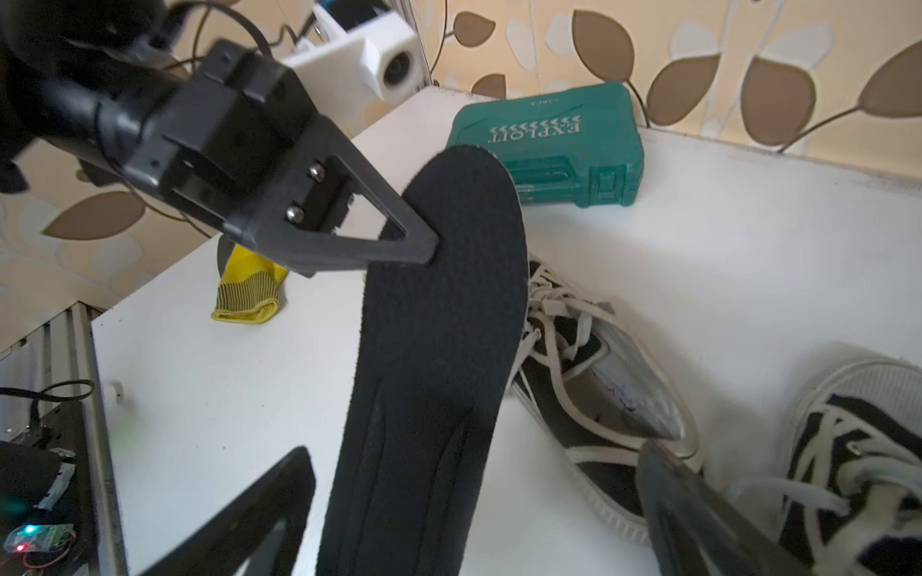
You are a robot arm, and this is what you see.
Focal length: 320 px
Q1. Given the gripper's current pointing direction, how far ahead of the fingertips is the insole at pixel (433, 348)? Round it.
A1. 6 cm.

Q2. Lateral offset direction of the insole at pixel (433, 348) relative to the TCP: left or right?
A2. Left.

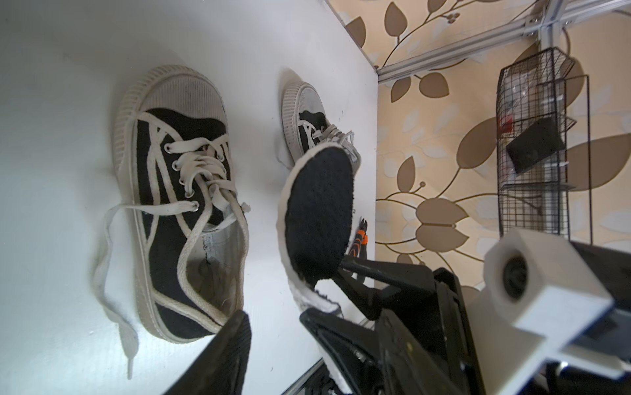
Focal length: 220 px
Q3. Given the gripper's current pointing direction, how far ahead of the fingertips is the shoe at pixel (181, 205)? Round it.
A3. 9 cm.

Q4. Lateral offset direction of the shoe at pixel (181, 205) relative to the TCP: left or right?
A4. Left.

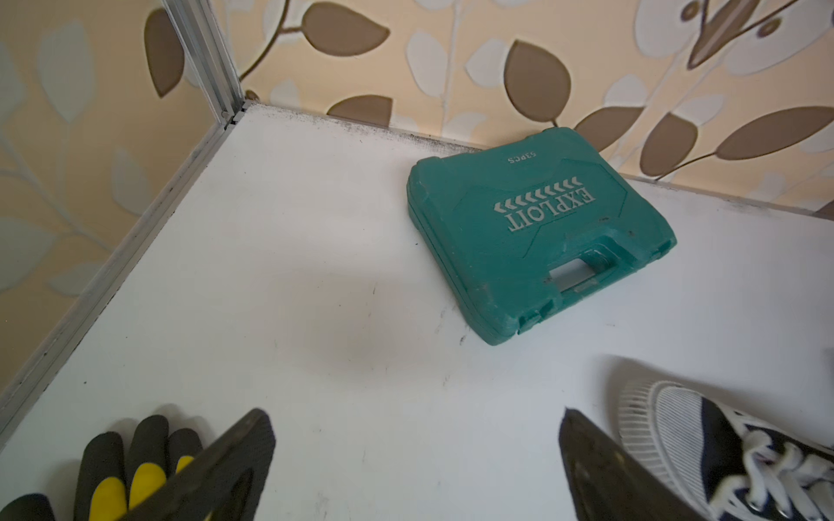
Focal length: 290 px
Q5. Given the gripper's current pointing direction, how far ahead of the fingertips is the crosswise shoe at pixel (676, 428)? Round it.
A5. 8 cm.

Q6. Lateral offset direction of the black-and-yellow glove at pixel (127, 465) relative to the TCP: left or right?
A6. Left.

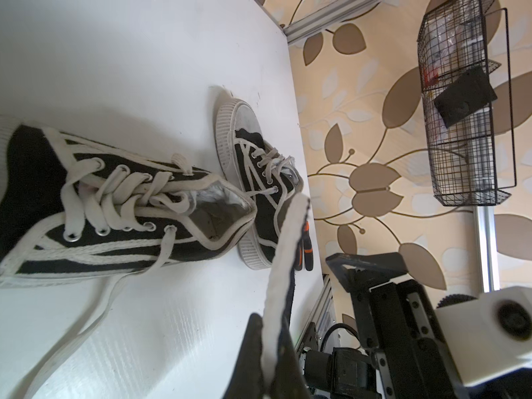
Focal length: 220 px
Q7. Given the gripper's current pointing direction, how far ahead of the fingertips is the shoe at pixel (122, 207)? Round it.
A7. 6 cm.

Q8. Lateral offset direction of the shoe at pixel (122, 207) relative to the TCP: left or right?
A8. Left.

